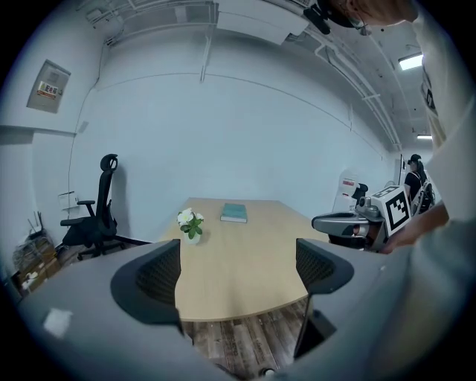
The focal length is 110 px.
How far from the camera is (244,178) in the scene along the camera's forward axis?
1183 mm

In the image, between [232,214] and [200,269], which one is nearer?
[200,269]

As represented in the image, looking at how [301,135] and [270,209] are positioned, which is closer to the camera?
[270,209]

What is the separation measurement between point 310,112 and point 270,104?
603 mm

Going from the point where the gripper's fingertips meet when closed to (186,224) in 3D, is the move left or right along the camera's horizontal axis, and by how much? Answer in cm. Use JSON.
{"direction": "left", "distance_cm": 20.9}

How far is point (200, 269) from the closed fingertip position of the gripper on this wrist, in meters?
0.311

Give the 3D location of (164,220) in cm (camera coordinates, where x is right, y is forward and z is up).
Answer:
(-83.3, 110.1, -35.5)

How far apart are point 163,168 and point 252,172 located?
92.5 centimetres

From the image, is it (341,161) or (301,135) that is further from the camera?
(341,161)

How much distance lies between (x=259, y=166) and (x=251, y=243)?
34.51 inches

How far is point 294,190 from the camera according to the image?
1.352 meters

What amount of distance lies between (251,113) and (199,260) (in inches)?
50.93

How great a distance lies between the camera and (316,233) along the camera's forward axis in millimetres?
573

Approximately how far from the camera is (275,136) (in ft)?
3.784

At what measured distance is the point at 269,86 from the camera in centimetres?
102.0

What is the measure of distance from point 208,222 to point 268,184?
0.856 meters

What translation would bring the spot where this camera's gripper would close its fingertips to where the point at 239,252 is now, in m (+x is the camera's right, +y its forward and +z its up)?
(-0.005, 0.307, -0.200)

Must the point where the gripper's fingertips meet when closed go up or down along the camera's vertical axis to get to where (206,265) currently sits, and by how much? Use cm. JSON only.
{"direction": "down", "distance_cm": 20.3}

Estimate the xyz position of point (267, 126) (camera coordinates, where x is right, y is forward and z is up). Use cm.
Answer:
(31.7, 111.5, 68.9)

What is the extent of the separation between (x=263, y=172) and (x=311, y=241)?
1.179m

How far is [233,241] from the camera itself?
18.98 inches

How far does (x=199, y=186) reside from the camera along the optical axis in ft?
3.632

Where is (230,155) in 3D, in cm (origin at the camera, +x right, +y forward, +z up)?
(-9.0, 110.4, 33.5)

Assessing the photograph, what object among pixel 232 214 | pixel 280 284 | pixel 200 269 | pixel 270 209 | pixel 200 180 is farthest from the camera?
pixel 200 180

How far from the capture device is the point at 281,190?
1.308 meters

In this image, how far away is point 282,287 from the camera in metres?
0.258

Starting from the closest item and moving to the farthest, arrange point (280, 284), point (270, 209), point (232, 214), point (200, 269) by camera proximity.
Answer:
point (280, 284) → point (200, 269) → point (232, 214) → point (270, 209)
